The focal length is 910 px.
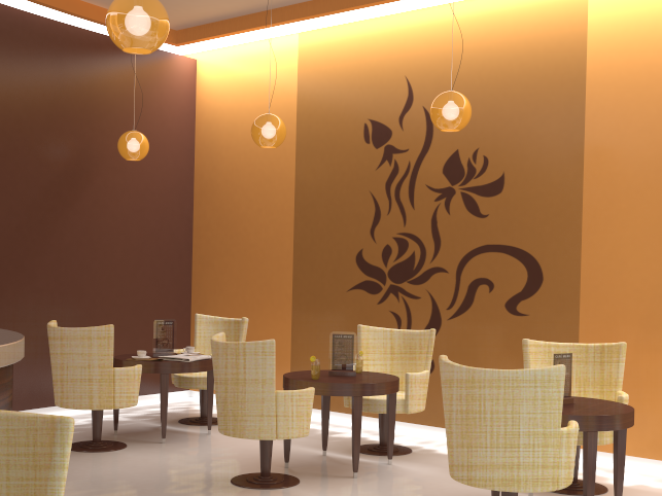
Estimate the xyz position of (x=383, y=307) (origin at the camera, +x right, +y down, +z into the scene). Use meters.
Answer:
(0.49, 0.55, 8.51)

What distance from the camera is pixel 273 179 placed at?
9478 mm

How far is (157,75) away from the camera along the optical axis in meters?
9.85

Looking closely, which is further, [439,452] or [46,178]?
[46,178]

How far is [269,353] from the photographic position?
590 cm

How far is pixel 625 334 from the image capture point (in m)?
7.03

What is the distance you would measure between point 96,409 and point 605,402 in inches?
150

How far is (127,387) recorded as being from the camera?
23.5 ft

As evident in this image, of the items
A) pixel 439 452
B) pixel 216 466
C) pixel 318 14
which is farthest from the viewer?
pixel 318 14

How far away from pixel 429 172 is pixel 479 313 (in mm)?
1360

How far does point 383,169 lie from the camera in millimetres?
8579

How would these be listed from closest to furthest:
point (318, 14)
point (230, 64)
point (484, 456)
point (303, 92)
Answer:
point (484, 456) < point (318, 14) < point (303, 92) < point (230, 64)

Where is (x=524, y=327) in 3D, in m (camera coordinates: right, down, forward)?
(1.61, 0.67, 7.58)

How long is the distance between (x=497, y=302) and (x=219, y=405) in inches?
109

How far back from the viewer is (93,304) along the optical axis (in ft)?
30.1

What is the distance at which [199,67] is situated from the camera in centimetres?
1027

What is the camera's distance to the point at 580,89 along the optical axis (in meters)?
7.35

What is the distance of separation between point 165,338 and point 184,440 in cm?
94

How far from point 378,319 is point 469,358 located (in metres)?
1.04

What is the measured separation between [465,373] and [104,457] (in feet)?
11.3

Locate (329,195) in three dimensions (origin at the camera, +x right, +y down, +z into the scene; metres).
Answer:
(-0.01, -0.52, 8.99)

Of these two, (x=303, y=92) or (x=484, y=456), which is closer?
(x=484, y=456)

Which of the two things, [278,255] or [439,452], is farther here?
[278,255]
